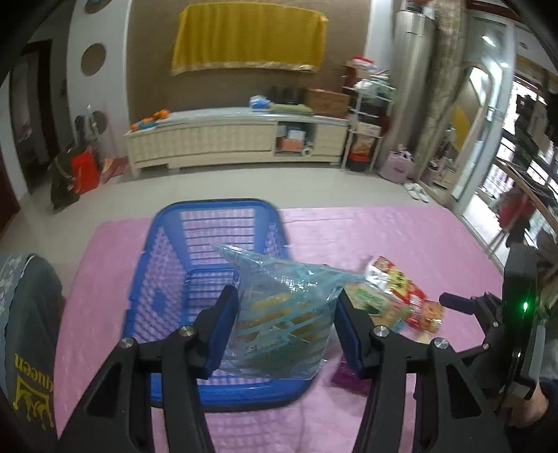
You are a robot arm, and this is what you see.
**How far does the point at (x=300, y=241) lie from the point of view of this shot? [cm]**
44.3 centimeters

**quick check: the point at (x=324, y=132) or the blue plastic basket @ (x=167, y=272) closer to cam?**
the blue plastic basket @ (x=167, y=272)

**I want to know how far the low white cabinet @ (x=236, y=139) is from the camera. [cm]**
142.1 centimeters

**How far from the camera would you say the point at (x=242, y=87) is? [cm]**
143.7 centimeters

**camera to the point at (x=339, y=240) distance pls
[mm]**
459 millimeters

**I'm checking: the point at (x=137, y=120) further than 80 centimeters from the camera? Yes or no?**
yes

